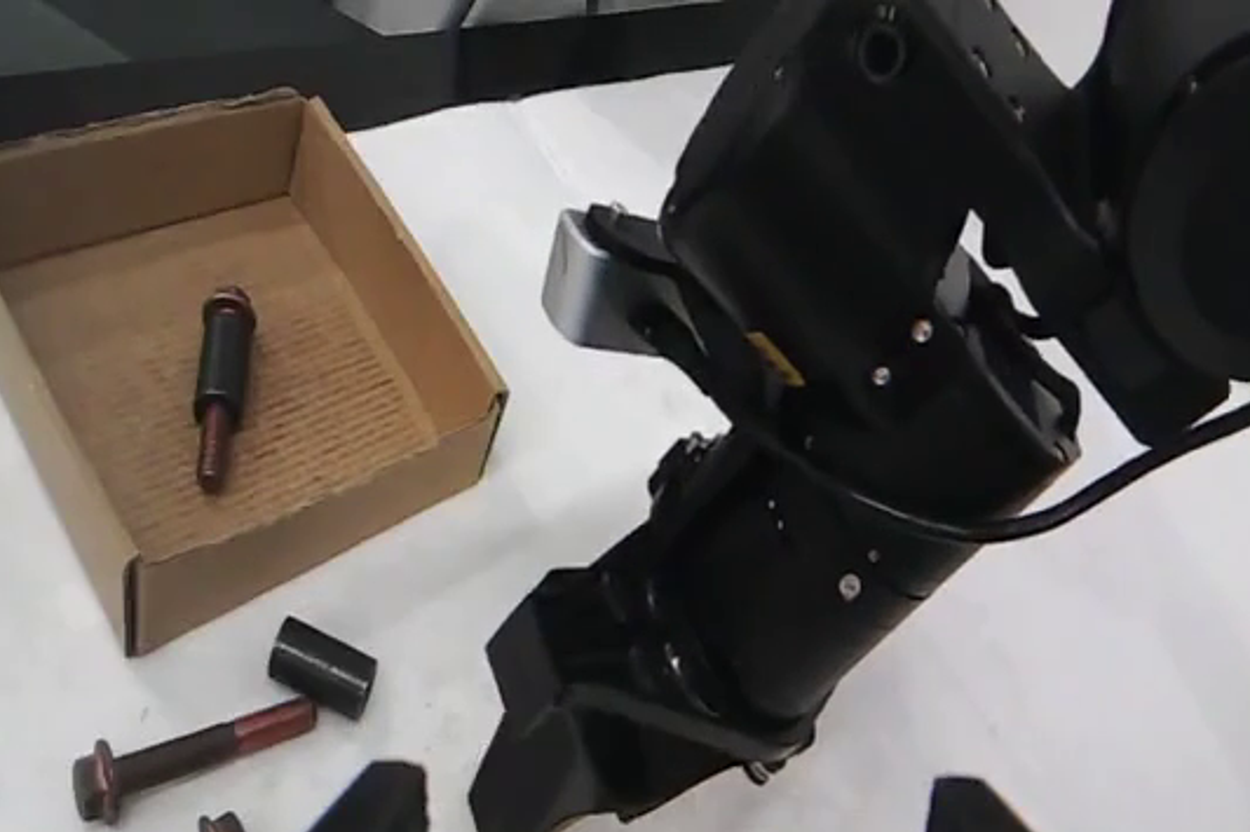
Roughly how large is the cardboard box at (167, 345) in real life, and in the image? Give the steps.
Physical size: about 14.6 cm
Endpoints: (16, 424), (403, 223)
Size in pixels = sqrt((403 - 16)^2 + (424 - 223)^2) = 436 px
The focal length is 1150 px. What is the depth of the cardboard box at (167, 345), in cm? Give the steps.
Distance from the camera = focal length * physical size / size in pixels = 1150 * 14.6 / 436 = 38.5 cm
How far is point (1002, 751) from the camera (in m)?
0.427
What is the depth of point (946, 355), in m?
0.241
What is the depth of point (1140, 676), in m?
0.474
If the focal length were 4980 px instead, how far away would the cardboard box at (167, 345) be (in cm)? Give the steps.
Distance from the camera = focal length * physical size / size in pixels = 4980 * 14.6 / 436 = 166.8 cm
